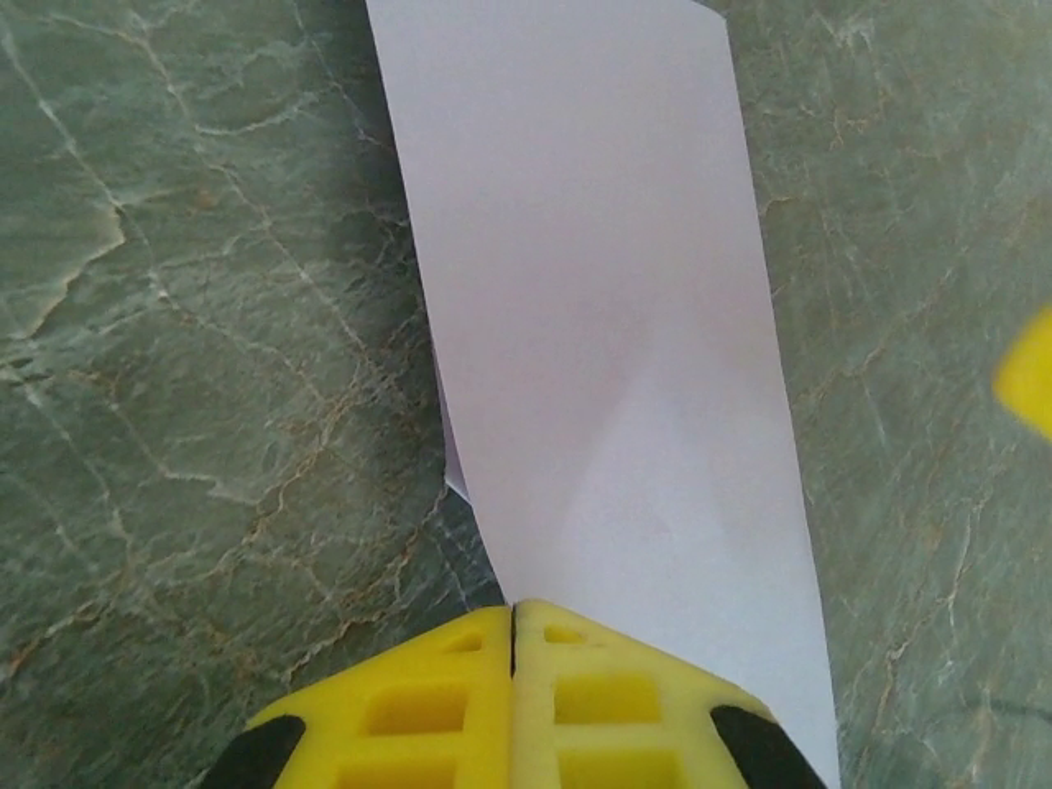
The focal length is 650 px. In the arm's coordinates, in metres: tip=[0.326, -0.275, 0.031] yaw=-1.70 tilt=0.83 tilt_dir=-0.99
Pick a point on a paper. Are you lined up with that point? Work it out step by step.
Paper: at (571, 138)
Spot straight below the gripper: (460, 610)
Gap right in the picture ≈ 0.024 m
Gap up in the picture ≈ 0.086 m
Picture right, in the arm's axes = (cos(yaw), sin(yaw)) = (cos(-1.70), sin(-1.70)) = (-0.129, -0.992)
Picture up, in the arm's axes = (-sin(yaw), cos(yaw)) = (0.992, -0.129)
Move = gap right × picture right + gap up × picture up = 0.024 × (-0.129, -0.992) + 0.086 × (0.992, -0.129) = (0.082, -0.035) m
Target = tip + move = (0.326, -0.275) + (0.082, -0.035) = (0.408, -0.310) m
Length of the move = √(0.082² + (-0.035)²) = 0.089 m
Lined up (within 0.02 m)? 0.089 ≥ 0.02, so no
